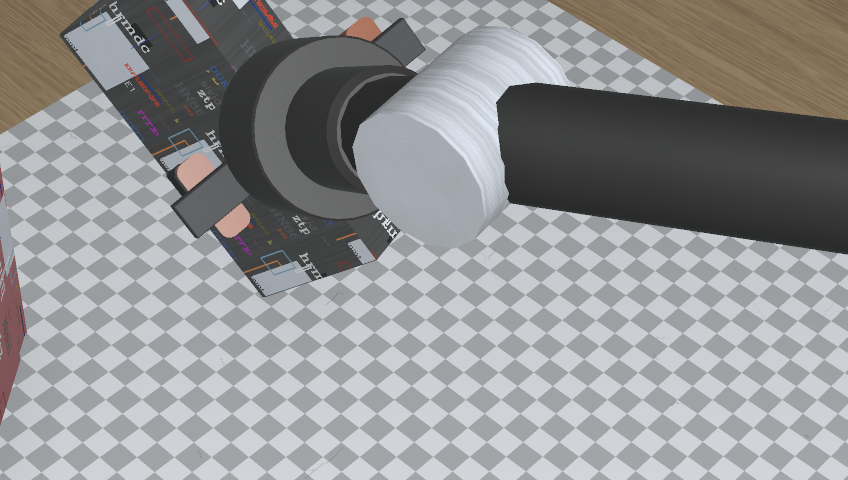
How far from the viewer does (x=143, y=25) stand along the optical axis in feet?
2.70

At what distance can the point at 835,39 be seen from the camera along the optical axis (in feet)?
8.31

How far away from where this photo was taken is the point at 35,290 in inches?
36.44

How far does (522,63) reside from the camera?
606 mm

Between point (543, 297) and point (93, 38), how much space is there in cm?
26.4

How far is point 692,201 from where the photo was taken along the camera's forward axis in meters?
0.56

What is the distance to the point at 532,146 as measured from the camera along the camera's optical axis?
0.58 metres

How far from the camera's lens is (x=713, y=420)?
0.89 metres

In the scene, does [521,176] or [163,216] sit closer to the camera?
[521,176]

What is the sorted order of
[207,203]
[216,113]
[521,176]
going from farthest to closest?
[216,113] → [207,203] → [521,176]

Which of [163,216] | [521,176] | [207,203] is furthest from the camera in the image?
[163,216]

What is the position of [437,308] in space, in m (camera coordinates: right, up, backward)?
(0.007, -0.035, -0.930)

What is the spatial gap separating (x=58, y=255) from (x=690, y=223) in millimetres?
460

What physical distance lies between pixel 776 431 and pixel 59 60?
1702mm

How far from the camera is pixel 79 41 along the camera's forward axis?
2.794 ft

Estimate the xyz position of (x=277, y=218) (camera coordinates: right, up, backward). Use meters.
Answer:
(-0.069, 0.010, -0.860)

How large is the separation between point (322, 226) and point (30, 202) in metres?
0.20

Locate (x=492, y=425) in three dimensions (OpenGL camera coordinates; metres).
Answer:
(0.033, -0.089, -0.879)

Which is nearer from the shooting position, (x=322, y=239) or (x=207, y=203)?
(x=207, y=203)

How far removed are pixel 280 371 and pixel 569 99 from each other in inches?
13.70

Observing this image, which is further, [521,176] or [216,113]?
[216,113]

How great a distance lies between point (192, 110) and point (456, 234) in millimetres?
273

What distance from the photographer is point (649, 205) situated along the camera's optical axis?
1.880 ft
